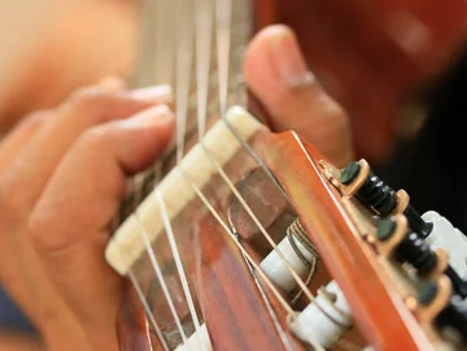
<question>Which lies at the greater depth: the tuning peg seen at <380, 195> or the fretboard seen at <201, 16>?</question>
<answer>The fretboard.</answer>
